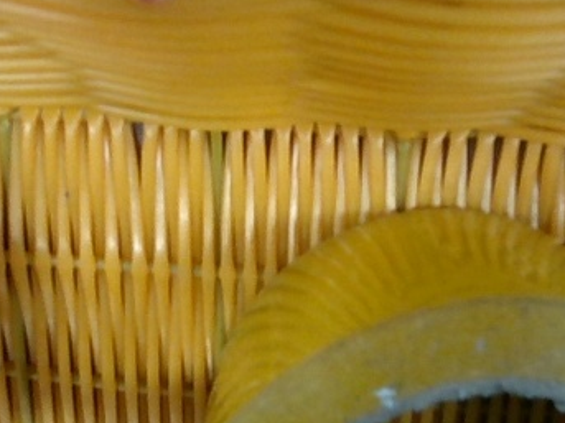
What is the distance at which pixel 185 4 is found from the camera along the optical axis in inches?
3.57

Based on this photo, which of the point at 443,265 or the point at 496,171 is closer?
the point at 443,265

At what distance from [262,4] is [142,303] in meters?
0.086

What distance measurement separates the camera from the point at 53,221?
0.147m

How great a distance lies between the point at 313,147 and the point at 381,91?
29 millimetres

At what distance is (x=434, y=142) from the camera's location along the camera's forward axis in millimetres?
141

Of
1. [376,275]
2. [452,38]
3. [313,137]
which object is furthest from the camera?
[313,137]

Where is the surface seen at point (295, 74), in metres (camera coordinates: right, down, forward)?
(0.002, -0.024, 0.113)

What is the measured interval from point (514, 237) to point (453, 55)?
4.6 cm

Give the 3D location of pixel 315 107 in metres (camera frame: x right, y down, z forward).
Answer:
(0.007, -0.020, 0.129)

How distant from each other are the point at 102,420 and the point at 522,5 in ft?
0.451

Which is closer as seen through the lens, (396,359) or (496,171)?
(396,359)

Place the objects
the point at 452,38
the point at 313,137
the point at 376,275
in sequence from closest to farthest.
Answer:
the point at 452,38 → the point at 376,275 → the point at 313,137

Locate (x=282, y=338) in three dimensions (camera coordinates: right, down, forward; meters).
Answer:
(0.000, 0.023, 0.115)

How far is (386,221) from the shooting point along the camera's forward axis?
141mm

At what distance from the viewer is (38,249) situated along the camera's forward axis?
0.483 feet

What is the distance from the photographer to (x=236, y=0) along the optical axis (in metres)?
0.089

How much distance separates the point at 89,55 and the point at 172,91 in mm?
18

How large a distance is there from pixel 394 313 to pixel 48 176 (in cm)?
8.5

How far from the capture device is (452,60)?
103 millimetres

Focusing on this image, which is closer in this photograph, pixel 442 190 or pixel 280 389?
pixel 280 389

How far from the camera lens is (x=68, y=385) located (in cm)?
15.8

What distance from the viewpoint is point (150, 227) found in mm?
148
